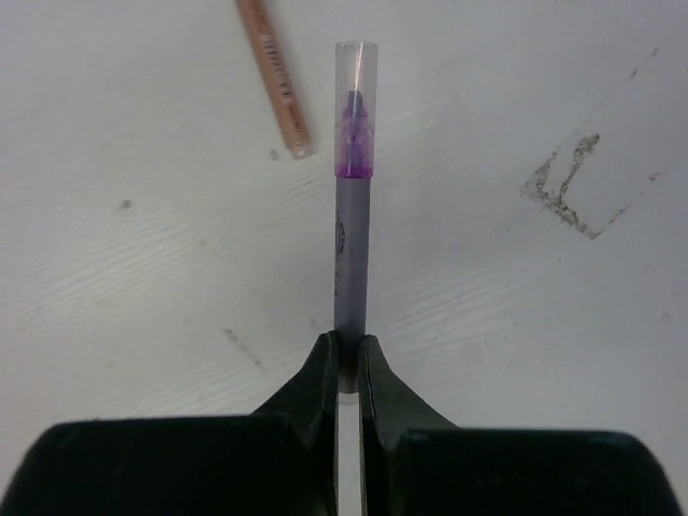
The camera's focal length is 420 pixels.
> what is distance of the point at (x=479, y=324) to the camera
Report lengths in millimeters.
~208 millimeters
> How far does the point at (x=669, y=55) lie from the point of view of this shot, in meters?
~0.184 meters
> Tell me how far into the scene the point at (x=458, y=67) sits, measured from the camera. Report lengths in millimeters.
~186 millimeters
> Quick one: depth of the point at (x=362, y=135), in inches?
~4.6 inches
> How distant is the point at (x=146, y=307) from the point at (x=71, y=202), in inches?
~2.4 inches
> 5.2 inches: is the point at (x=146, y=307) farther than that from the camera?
Yes
